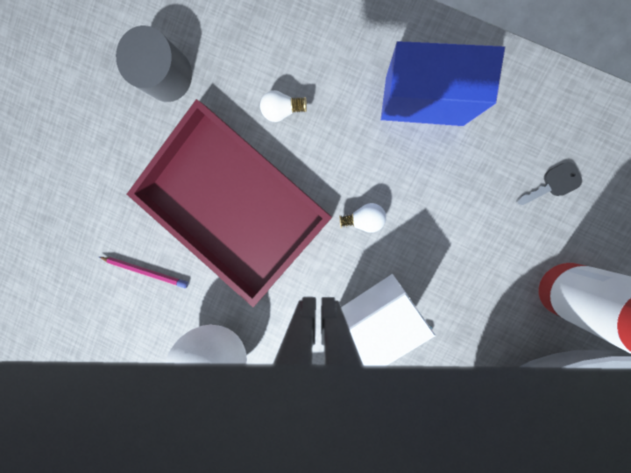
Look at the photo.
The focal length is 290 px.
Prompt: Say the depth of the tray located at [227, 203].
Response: around 267mm

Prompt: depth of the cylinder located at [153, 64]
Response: around 232mm

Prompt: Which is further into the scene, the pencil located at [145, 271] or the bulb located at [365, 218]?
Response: the pencil

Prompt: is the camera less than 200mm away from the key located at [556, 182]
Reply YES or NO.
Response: NO

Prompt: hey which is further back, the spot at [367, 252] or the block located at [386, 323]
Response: the spot at [367, 252]

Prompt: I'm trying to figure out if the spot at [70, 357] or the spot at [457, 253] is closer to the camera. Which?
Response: the spot at [457, 253]

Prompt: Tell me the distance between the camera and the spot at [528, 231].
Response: around 245mm

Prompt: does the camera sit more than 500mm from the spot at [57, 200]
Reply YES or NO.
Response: NO

